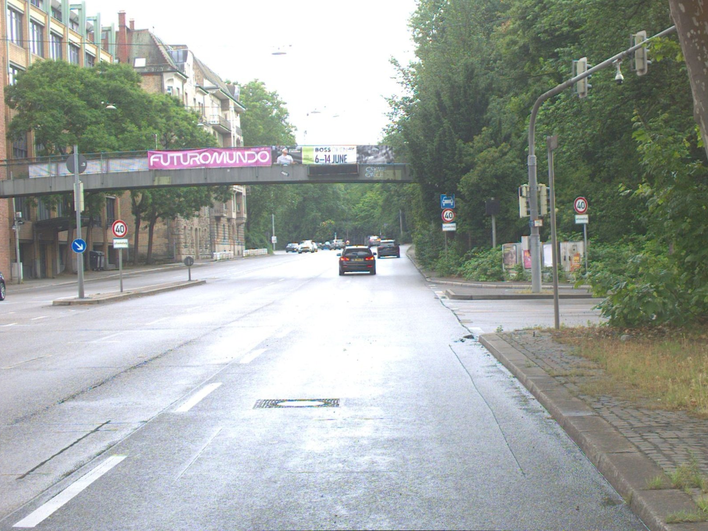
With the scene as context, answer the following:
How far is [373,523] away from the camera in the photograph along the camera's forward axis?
8.37m

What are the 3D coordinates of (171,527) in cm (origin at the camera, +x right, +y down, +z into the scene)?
(-100, 142, 832)

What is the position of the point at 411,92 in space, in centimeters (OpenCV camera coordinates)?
(278, -828, 7284)

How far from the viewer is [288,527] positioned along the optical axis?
8250 millimetres

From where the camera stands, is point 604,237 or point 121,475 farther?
point 604,237

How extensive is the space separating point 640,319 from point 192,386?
8.37m

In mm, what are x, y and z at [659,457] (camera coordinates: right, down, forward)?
(2013, 1255, 9951)

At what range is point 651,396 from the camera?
522 inches

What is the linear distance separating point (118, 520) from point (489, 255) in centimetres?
5219

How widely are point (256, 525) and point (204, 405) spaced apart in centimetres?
641

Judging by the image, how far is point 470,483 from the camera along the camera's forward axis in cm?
984

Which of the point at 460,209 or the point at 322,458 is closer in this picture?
the point at 322,458

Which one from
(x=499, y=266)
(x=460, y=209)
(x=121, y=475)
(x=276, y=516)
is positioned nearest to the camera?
(x=276, y=516)

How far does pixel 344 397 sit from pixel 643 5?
41.7 metres

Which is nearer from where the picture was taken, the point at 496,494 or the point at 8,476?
the point at 496,494

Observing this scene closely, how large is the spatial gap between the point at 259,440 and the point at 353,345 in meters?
11.4

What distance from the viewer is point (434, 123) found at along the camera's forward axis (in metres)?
65.6

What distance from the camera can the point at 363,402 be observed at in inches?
588

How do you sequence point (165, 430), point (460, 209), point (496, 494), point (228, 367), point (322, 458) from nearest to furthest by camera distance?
point (496, 494) < point (322, 458) < point (165, 430) < point (228, 367) < point (460, 209)

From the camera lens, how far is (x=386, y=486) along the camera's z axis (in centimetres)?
968

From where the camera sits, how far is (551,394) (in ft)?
47.1

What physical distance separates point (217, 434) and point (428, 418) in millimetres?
1993

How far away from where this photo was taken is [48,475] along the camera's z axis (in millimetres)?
10251
